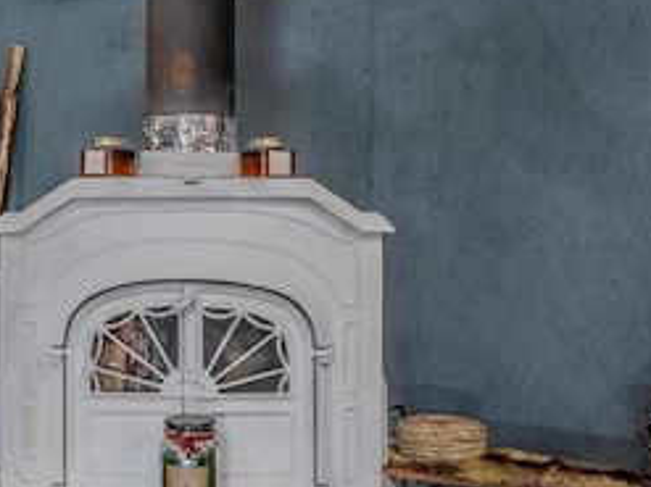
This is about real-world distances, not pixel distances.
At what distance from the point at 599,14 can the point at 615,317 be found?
0.67 m

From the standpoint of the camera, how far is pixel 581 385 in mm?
2468

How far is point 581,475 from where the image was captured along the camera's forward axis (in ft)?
7.11

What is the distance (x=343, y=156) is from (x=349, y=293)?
79 centimetres

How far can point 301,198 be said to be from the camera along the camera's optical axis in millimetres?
1883

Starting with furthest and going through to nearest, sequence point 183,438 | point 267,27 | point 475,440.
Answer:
point 267,27 > point 475,440 > point 183,438

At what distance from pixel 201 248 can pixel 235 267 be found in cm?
7

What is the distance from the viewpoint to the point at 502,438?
2.53 m

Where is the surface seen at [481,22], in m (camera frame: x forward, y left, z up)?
(2.51, -0.35, 0.52)

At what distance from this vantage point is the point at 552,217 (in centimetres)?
248

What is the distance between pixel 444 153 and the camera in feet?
8.38

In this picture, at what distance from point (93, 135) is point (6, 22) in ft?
1.56

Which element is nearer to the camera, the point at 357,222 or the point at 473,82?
the point at 357,222

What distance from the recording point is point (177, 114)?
6.87 ft

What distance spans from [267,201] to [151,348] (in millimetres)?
351

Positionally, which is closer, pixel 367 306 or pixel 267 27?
pixel 367 306

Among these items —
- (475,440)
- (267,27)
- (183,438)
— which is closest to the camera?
(183,438)

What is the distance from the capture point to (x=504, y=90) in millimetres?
2498

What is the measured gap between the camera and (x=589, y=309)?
2.46m

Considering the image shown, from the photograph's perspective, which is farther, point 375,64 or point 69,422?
point 375,64

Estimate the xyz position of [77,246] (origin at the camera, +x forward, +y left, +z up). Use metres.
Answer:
(1.86, 0.45, -0.01)

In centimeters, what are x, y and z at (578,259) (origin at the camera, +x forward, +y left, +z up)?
(246, -55, -3)

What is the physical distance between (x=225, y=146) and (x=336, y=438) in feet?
2.04
